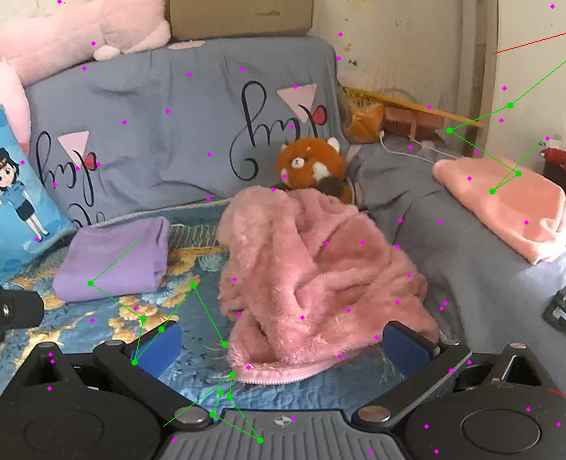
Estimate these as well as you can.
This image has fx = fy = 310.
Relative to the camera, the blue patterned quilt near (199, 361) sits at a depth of 15.5 inches.
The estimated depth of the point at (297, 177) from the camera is 25.7 inches.
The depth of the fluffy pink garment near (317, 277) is 16.7 inches.
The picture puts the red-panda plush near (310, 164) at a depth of 25.1 inches.
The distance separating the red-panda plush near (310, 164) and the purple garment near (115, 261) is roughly 16.9 inches.
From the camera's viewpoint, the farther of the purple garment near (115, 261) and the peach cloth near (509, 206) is the purple garment.
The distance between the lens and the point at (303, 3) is 25.6 inches.
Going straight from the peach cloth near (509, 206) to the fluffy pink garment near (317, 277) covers 13.2 inches.
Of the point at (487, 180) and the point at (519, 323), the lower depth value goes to the point at (519, 323).
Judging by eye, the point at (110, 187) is 27.9 inches from the camera.
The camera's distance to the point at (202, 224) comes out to 28.5 inches.
